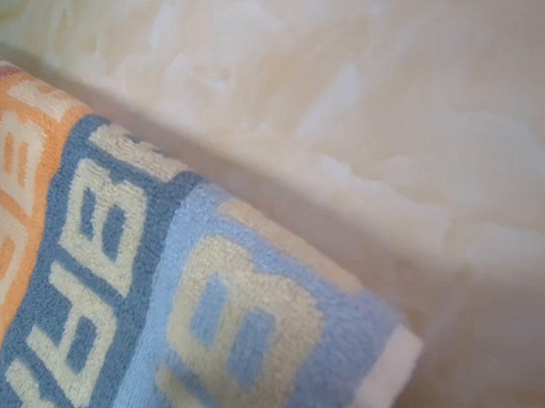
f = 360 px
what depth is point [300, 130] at Estimated at 11.4 cm.
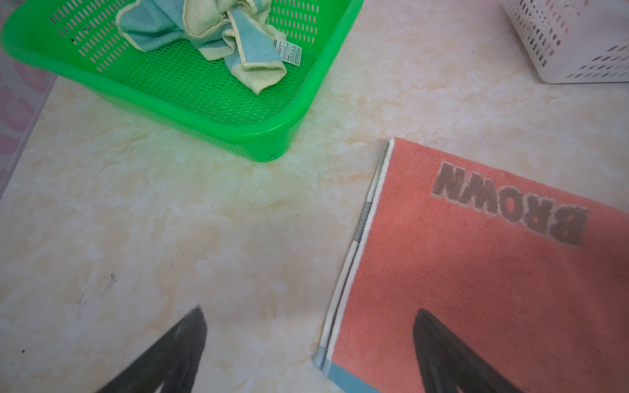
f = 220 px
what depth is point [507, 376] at Estimated at 18.6 cm.
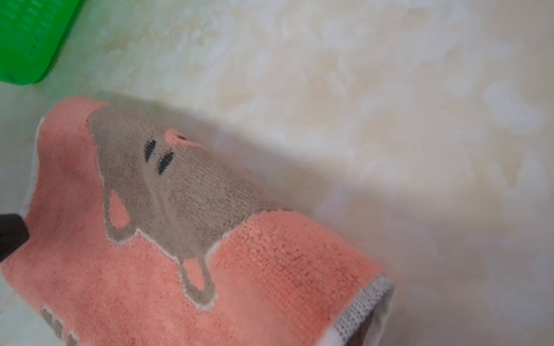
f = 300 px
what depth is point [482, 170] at Estimated at 11.3 cm.
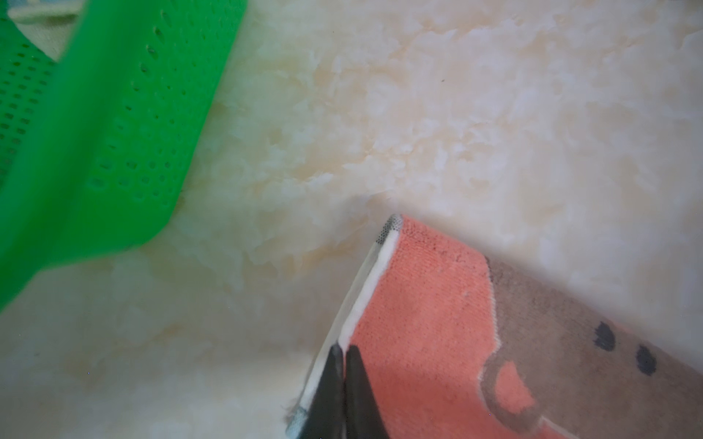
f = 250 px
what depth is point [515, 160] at Estimated at 15.8 cm.
